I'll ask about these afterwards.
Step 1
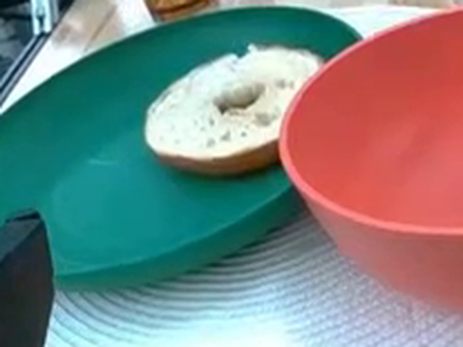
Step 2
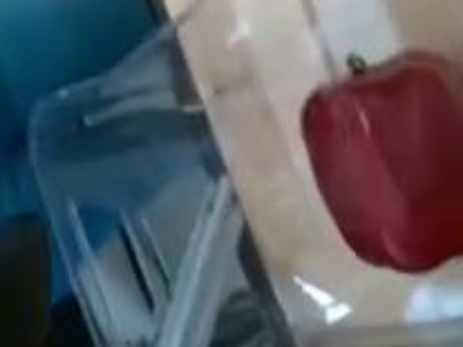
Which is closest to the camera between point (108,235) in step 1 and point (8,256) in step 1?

Point (8,256) in step 1

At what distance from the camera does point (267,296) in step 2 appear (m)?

0.40 m

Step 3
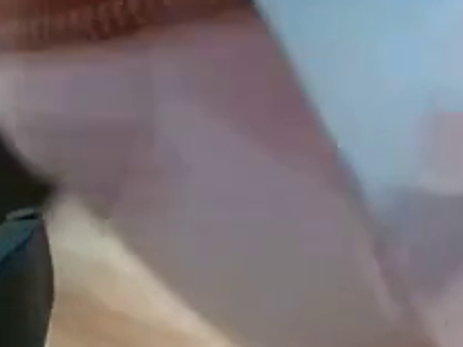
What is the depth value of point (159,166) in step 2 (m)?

0.38 m

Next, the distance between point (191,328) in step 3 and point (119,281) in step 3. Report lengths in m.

0.04 m

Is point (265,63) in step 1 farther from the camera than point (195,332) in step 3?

Yes

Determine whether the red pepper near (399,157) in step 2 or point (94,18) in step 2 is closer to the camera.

The red pepper near (399,157) in step 2

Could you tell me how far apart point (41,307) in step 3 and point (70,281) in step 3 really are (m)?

0.21 m

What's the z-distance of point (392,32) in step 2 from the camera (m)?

0.31 m

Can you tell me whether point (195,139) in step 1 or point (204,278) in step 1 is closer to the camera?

Point (204,278) in step 1

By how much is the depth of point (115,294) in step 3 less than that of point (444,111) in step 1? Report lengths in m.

0.05 m

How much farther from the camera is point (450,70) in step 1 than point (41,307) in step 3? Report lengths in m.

0.23 m

